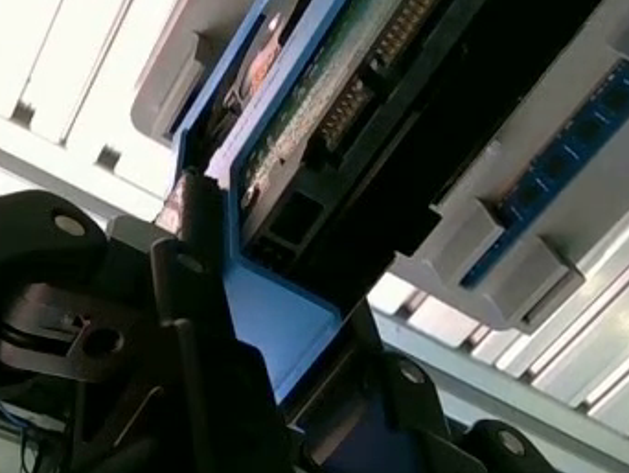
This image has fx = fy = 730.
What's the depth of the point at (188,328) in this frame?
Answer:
9.5 cm, roughly.
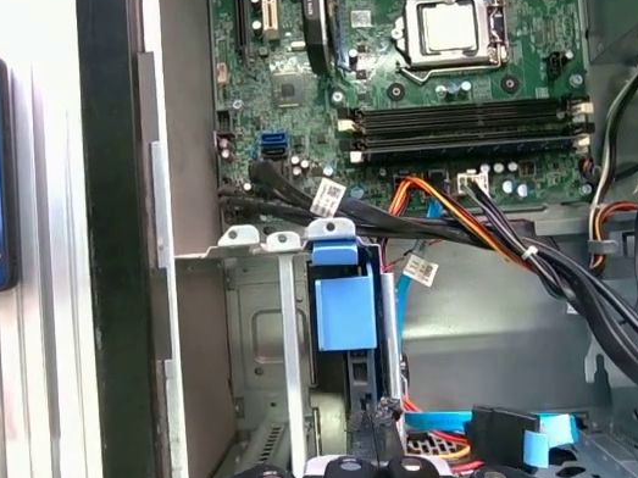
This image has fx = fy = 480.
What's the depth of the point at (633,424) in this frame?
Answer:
28.1 cm, roughly.
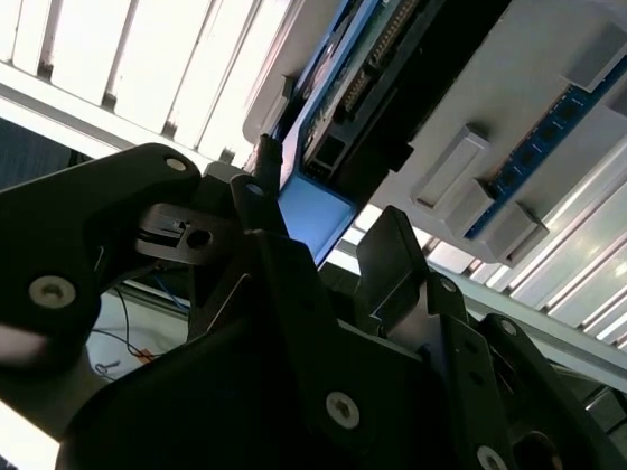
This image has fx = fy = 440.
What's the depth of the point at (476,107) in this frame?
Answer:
25.9 cm, roughly.
